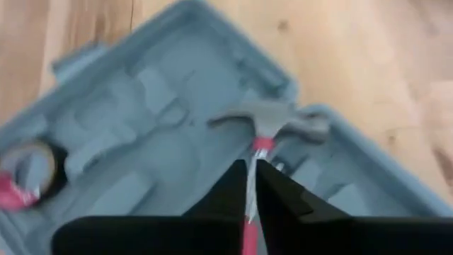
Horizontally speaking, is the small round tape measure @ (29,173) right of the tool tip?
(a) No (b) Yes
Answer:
a
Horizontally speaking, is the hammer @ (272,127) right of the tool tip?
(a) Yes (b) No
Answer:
a
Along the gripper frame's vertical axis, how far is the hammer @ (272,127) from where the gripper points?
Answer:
Up by 0.5 centimetres.
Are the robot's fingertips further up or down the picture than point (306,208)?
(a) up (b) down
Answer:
a
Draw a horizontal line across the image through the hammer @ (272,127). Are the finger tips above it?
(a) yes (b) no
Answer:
b
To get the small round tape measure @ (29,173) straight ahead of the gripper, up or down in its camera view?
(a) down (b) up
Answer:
a
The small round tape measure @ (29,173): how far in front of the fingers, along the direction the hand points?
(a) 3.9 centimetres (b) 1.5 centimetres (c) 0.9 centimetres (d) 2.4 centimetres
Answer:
a
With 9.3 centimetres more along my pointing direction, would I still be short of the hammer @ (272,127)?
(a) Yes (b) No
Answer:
b
